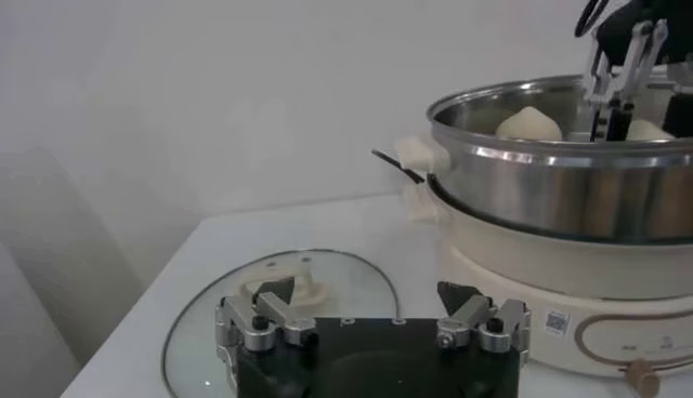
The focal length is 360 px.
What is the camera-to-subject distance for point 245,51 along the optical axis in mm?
595

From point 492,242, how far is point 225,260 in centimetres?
42.3

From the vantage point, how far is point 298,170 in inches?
27.02

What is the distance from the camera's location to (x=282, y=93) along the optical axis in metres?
0.624

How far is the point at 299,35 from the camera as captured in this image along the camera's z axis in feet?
1.913

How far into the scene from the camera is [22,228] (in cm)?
75.1

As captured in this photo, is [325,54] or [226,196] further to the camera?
[226,196]

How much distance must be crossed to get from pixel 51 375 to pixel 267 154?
0.614m

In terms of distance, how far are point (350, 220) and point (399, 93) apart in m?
0.237

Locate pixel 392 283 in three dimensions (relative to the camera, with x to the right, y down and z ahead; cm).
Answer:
(5.8, 11.0, 46.9)

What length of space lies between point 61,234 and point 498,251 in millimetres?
870

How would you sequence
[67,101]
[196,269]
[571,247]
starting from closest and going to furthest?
1. [571,247]
2. [196,269]
3. [67,101]

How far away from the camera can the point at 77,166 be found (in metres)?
0.689

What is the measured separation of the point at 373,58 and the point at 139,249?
0.627 m

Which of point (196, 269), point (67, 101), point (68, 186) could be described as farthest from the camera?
point (68, 186)

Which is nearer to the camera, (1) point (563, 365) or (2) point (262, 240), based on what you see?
(1) point (563, 365)

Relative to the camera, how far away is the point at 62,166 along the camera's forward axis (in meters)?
0.690

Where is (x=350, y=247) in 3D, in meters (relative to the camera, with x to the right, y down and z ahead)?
(0.003, 0.073, 0.558)

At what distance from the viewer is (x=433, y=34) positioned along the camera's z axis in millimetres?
581

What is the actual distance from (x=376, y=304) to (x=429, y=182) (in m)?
0.166

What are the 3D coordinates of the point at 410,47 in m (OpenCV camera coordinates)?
(0.104, -0.255, 0.590)

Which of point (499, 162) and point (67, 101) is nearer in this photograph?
point (499, 162)

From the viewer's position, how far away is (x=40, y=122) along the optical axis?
65.3 centimetres
